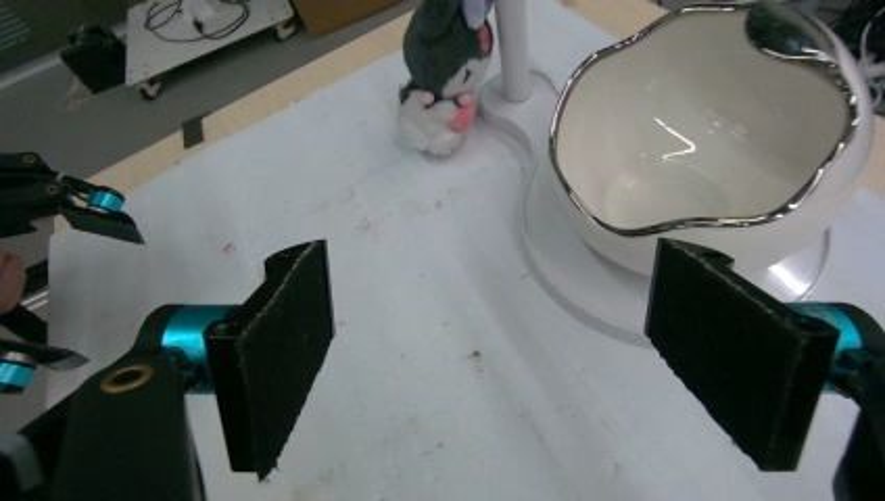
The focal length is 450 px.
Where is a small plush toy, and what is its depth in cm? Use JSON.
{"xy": [447, 40], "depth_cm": 27.0}
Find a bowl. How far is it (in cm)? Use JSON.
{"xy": [710, 130], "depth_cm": 24.8}
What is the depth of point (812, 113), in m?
0.19
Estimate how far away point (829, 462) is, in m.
0.20
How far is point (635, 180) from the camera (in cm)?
27.1
